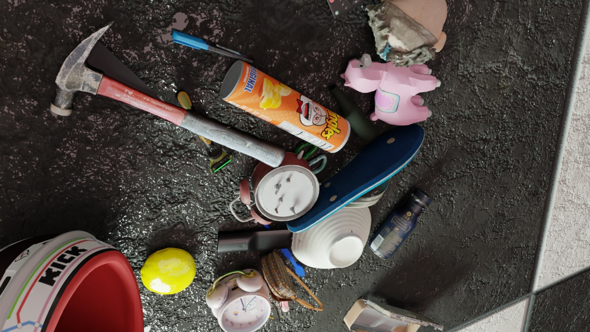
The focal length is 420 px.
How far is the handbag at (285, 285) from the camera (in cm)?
83.5
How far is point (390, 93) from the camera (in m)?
0.670
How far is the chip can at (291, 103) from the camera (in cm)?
66.1
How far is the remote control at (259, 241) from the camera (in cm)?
77.9
